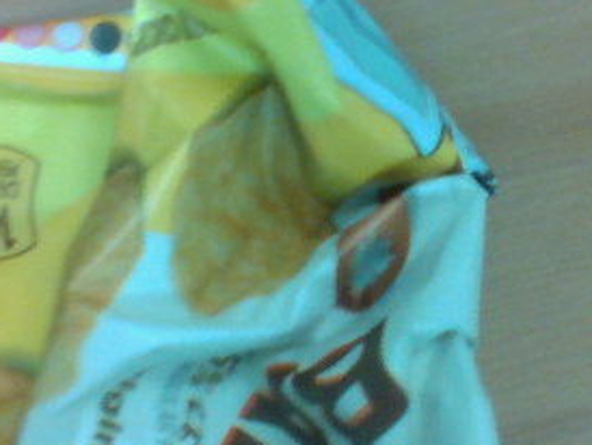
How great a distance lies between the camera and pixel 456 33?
0.725 feet

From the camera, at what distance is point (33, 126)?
7.94 inches

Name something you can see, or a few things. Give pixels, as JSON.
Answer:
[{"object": "chip bag", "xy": [219, 357]}]

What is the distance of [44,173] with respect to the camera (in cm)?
20.1

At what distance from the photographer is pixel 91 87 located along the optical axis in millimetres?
203
